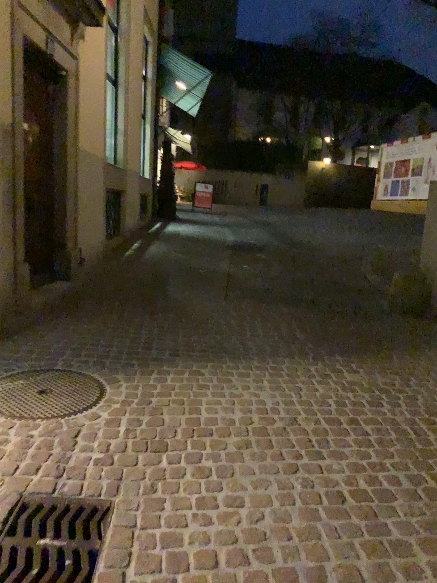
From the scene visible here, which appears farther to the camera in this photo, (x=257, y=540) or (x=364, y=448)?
(x=364, y=448)

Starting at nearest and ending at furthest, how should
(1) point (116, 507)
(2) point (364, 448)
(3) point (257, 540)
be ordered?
(3) point (257, 540)
(1) point (116, 507)
(2) point (364, 448)

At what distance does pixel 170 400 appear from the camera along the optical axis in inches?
114

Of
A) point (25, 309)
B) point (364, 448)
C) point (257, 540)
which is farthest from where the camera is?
point (25, 309)

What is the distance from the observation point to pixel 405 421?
274 centimetres

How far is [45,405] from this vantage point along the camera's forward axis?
2770mm

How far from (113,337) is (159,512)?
6.84 ft

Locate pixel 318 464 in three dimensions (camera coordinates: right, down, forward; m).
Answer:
(0.48, 0.86, 2.31)

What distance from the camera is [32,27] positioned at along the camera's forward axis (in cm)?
436

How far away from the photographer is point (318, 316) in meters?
4.70

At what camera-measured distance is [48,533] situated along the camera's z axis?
1.85 metres

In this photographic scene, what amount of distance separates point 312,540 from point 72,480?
104 centimetres

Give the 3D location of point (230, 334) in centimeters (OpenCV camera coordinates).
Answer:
(10, 41, 405)

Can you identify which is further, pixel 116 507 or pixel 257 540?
pixel 116 507

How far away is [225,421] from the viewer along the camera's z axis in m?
2.69

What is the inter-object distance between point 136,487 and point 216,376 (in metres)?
1.24

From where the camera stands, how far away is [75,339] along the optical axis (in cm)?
379

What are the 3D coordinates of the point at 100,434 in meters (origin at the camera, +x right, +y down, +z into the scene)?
(-0.61, 0.77, 2.50)

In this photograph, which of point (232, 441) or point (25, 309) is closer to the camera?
point (232, 441)

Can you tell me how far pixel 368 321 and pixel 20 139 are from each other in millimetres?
3502

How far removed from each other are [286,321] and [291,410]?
1.72m

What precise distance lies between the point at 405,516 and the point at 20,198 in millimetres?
3639

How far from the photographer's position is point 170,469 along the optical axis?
7.37ft
